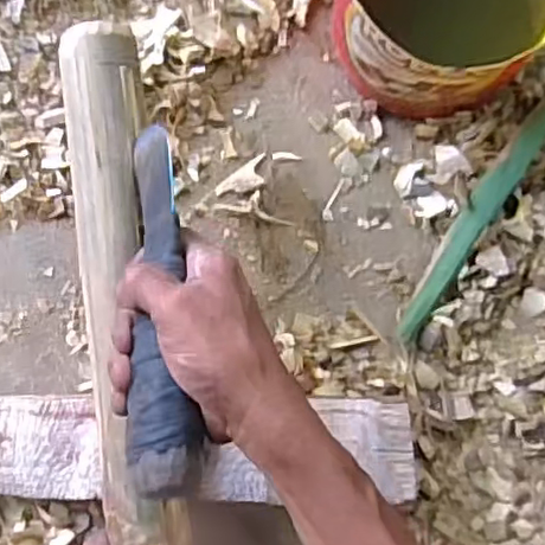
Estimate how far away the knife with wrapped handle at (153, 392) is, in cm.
38.4
